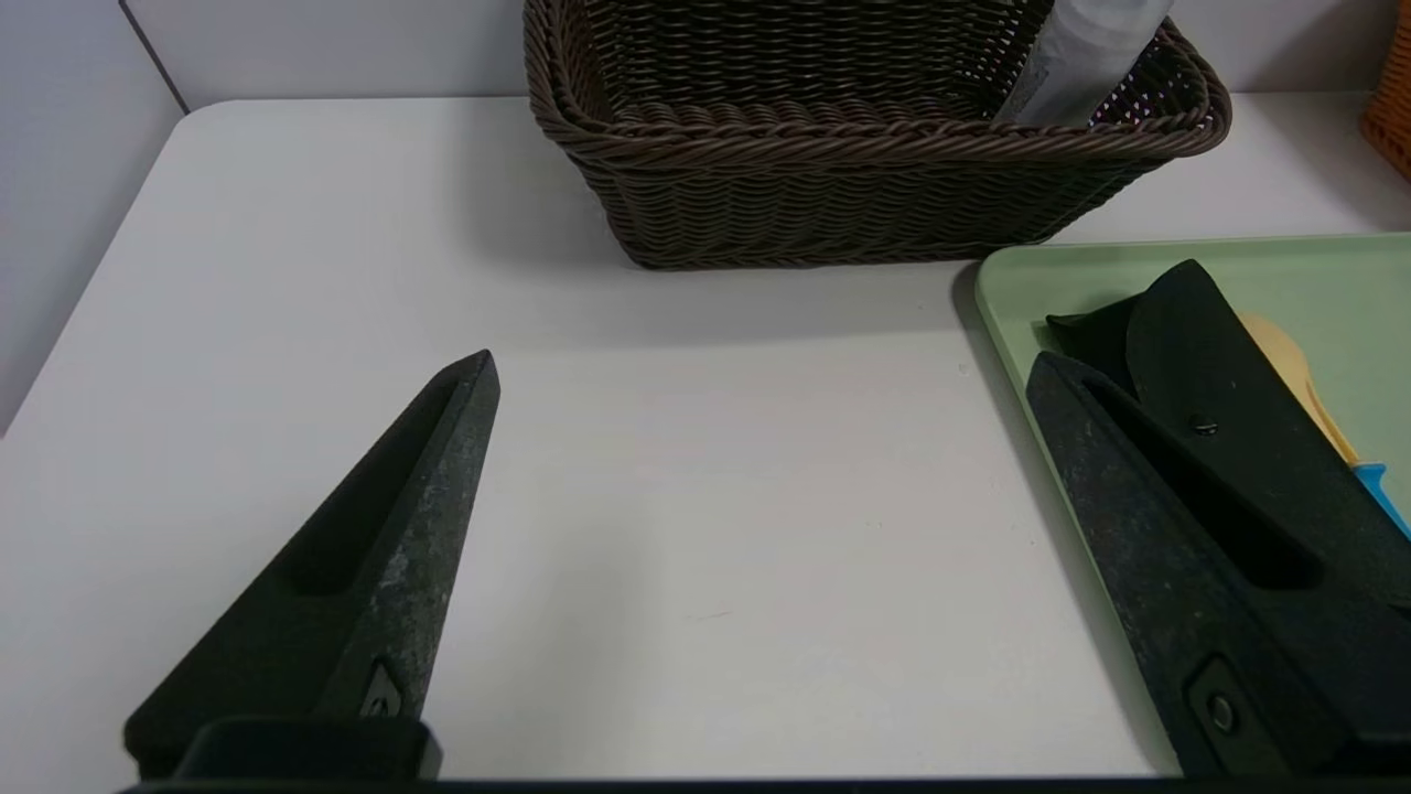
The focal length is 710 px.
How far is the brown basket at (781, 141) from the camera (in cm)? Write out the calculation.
Real span ≈ 27.5 cm
Edges: (547, 134), (1225, 134)
Span in the image = 1225 − 547 = 678 px
Depth = focal length × real span ÷ span in the image = 710 × 27.5 ÷ 678 = 28.8 cm
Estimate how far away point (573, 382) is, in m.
0.319
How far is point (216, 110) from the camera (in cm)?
42.2
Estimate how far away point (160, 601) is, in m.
0.254
